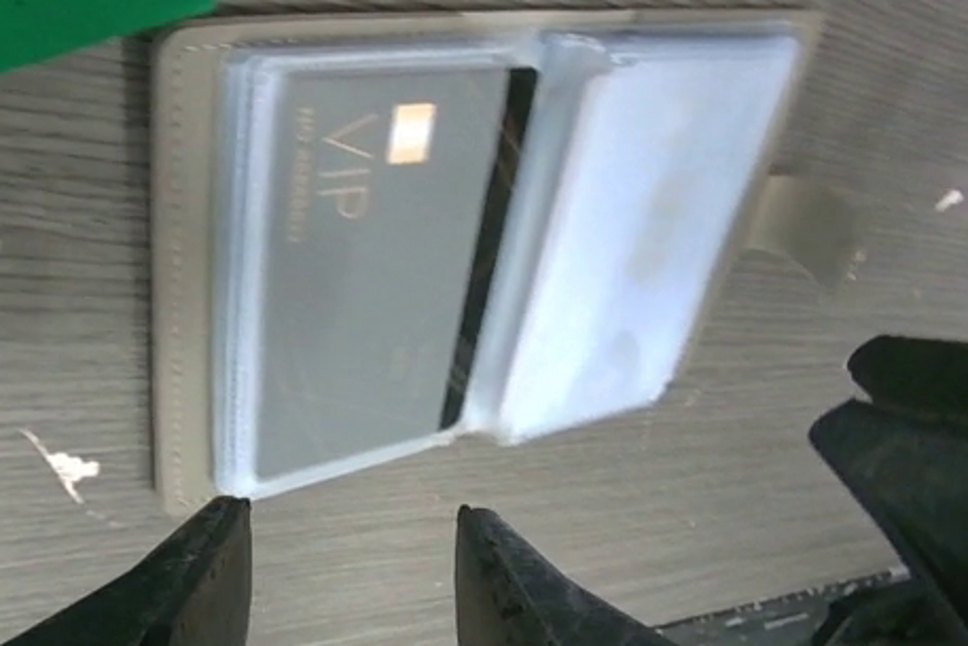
Q: is it lined up with the grey VIP card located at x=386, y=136 within 5 cm or not
A: Yes
Q: hmm, the card holder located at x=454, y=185... left of my hand or right?
A: The side of the gripper that the card holder is on is the right.
Q: I need the approach-axis distance from the fingertips to the grey VIP card. In cm, please.
A: For the fingertips to be even with the grey VIP card, the arm must advance 5.9 cm.
Q: Along the gripper's pointing direction, how far is the fingertip plane from the card holder? In cm, please.
A: The approach depth from the fingertips to the card holder is about 6.4 cm.
